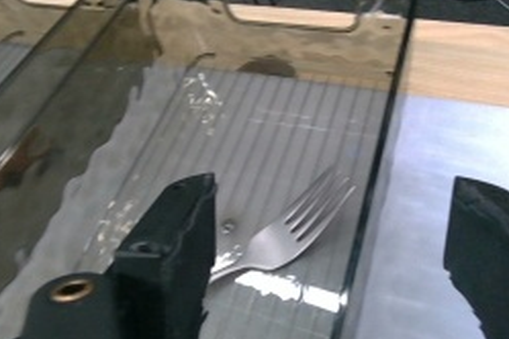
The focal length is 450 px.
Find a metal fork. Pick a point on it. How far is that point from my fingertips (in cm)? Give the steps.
Where the fingertips would meet: pixel (322, 199), depth: about 11.2 cm
Metal fork: pixel (285, 235), depth: about 22.3 cm
Ahead = object depth - fingertip depth = 22.3 - 11.2 = 11.1 cm
Right of the fingertips: about -1.0 cm
Down from the fingertips: about 2.5 cm
Distance = sqrt(ahead^2 + right^2 + down^2) = sqrt(11.1^2 + (-1.0)^2 + 2.5^2) = 11.4 cm
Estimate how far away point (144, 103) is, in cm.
27.1
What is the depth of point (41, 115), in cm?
20.1
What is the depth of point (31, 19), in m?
0.343
